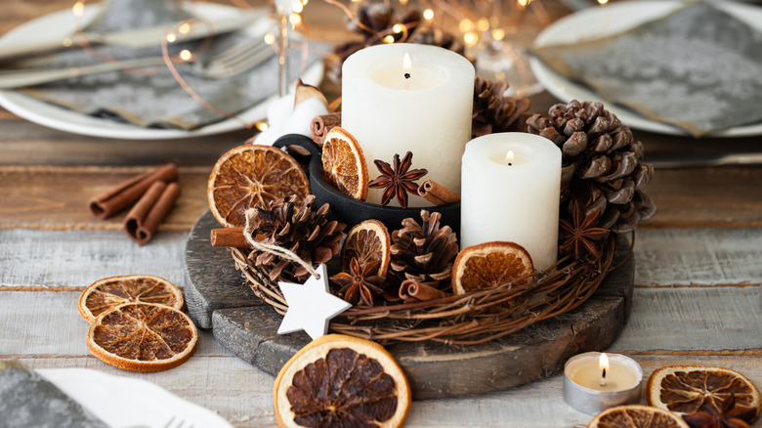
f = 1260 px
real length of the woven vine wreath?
~217 mm
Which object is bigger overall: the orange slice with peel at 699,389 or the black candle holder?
the black candle holder
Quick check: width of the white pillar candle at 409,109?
~73 mm
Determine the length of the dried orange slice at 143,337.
~59 mm
